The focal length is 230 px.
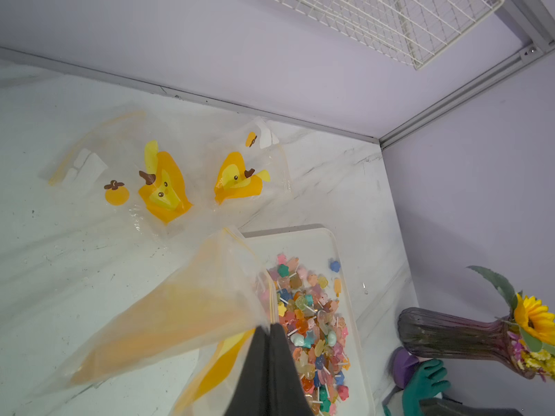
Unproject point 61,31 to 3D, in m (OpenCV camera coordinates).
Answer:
(-0.328, -0.251, 0.342)

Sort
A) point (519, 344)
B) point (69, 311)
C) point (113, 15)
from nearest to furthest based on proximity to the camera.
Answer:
point (69, 311), point (113, 15), point (519, 344)

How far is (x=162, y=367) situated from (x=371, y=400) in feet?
1.397

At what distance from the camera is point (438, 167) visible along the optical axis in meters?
0.680

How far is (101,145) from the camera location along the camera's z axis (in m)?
0.369

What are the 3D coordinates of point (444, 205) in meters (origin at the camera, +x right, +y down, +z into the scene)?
(0.470, -0.007, 0.670)

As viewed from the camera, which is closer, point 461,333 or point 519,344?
point 519,344

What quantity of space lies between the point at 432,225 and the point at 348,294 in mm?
363

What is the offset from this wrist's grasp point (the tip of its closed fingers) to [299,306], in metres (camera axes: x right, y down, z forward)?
(0.042, 0.124, 0.346)

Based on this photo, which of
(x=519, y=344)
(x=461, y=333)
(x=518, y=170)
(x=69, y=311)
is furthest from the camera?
(x=518, y=170)

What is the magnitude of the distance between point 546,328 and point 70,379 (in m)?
0.716

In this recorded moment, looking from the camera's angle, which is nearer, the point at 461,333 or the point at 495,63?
the point at 461,333

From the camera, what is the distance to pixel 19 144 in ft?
1.048

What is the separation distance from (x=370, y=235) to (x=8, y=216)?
2.265 ft

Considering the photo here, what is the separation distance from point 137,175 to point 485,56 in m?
0.749

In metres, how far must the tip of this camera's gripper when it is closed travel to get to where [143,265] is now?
0.334

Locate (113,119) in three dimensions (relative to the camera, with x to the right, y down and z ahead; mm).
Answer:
(-278, -140, 388)

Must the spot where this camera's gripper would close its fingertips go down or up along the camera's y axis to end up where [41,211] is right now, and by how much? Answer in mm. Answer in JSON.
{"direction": "up", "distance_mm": 44}

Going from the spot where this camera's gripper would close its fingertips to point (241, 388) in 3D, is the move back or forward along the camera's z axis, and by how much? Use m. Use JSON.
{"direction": "back", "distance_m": 0.032}

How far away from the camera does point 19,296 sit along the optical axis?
28.4 centimetres

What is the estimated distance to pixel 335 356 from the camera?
0.455 metres

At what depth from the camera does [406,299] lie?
0.639 metres

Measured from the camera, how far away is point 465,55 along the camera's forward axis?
51.2 centimetres

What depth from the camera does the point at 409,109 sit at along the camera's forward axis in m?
0.676

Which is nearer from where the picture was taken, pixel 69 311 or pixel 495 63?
pixel 69 311

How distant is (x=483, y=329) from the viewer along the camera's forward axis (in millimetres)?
464

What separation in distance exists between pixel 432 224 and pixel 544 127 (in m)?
0.300
